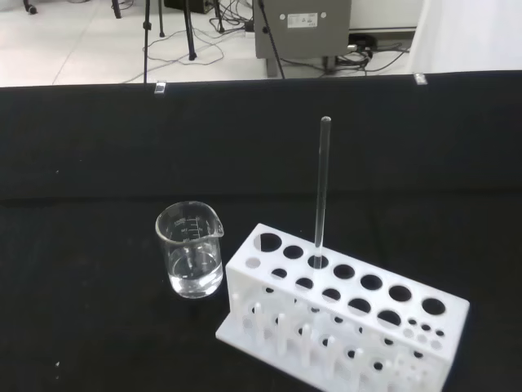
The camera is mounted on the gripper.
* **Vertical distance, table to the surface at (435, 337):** 0.09 metres
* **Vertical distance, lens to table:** 0.48 metres
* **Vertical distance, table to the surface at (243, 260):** 0.09 metres
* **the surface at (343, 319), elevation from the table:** 0.08 metres
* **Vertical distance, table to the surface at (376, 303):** 0.09 metres
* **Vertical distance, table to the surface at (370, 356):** 0.05 metres
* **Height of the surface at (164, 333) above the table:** 0.00 metres
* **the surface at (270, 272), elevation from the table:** 0.09 metres
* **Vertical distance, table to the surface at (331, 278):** 0.09 metres
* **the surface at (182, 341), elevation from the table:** 0.00 metres
